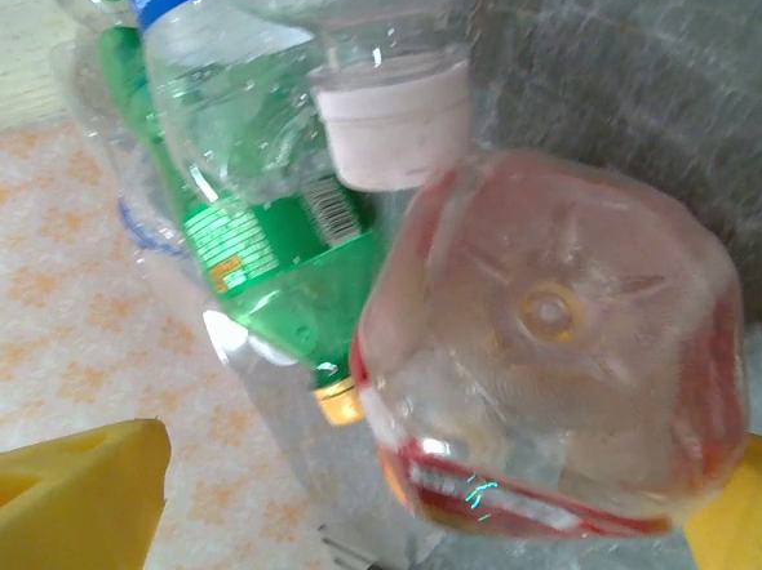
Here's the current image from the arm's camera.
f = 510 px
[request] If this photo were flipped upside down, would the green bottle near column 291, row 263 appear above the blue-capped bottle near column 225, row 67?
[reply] Yes.
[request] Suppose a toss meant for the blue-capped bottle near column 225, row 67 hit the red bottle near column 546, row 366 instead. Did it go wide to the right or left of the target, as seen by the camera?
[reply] Right.
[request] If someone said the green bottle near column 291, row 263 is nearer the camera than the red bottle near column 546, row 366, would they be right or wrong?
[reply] Wrong.
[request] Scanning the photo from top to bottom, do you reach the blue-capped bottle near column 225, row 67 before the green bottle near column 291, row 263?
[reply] Yes.
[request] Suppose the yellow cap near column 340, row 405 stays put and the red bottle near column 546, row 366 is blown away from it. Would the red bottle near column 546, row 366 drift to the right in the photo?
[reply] Yes.
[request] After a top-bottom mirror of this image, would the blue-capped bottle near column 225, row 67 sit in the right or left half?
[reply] Left.
